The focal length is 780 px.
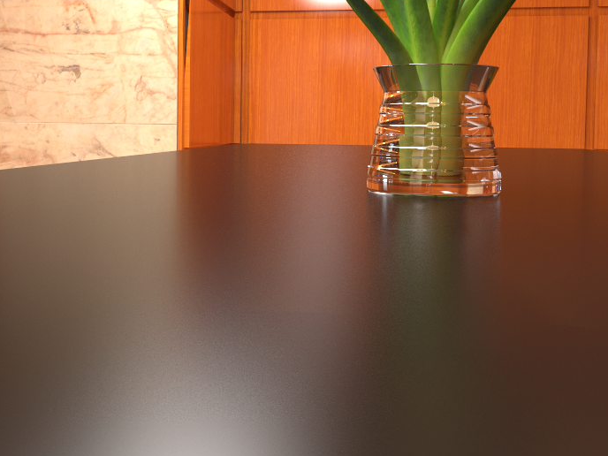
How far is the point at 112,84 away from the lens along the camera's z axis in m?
3.64

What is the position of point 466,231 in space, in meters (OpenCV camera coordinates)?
(0.08, 0.00, 0.41)

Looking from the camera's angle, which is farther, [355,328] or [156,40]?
[156,40]

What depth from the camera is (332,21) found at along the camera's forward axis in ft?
15.0

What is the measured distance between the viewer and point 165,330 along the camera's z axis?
0.66 feet

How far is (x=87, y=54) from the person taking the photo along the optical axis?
3.63 m

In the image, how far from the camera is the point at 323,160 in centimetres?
120

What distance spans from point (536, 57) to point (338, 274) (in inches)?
178

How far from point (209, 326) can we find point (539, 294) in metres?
0.11

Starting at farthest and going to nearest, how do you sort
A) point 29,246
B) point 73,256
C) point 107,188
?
1. point 107,188
2. point 29,246
3. point 73,256

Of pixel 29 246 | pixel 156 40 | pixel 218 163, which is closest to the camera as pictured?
pixel 29 246

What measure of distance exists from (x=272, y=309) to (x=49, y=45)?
12.3 ft

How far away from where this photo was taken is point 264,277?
27 cm

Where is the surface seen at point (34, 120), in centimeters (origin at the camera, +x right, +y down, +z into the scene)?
(-131, -52, 371)

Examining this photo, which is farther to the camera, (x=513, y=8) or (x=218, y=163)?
(x=513, y=8)

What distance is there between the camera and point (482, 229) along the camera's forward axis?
0.41 m

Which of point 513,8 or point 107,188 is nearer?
point 107,188

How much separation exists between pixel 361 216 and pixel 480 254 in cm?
13

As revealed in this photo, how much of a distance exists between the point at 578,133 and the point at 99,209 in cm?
441

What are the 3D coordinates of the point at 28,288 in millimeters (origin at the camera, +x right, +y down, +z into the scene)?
(-87, 19, 244)

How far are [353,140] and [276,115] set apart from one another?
492mm

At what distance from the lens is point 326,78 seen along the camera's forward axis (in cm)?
463

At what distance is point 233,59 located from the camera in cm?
464
